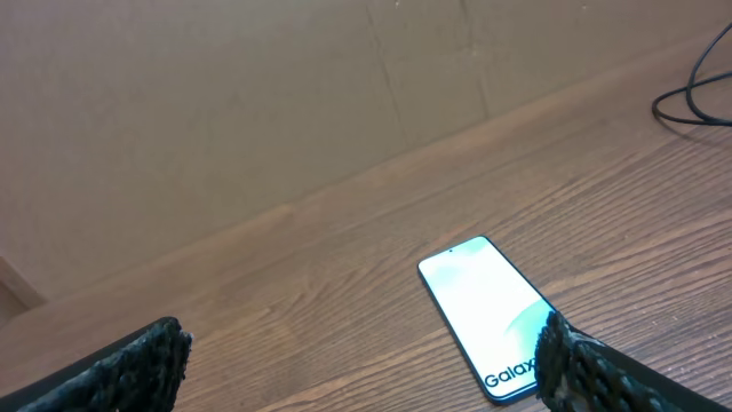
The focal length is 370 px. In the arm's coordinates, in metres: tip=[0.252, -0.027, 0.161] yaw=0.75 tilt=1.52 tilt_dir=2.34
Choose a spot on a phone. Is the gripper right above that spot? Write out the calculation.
Phone: at (496, 309)
Going straight down, the gripper lands: below the image
Offset right in the image ~ 0.053 m
Offset up in the image ~ 0.150 m
Image right, in the arm's axes = (cos(yaw), sin(yaw)) = (cos(0.75), sin(0.75)) = (0.732, 0.682)
Image up, in the arm's axes = (-sin(yaw), cos(yaw)) = (-0.682, 0.732)
Move = offset right * image right + offset up * image up = 0.053 * (0.732, 0.682) + 0.150 * (-0.682, 0.732) = (-0.064, 0.146) m
Goal = tip + move = (0.252, -0.027) + (-0.064, 0.146) = (0.188, 0.119) m
Distance to move = sqrt((-0.064)**2 + 0.146**2) = 0.159 m
Lined up (within 0.02 m)? 0.159 >= 0.02, so no
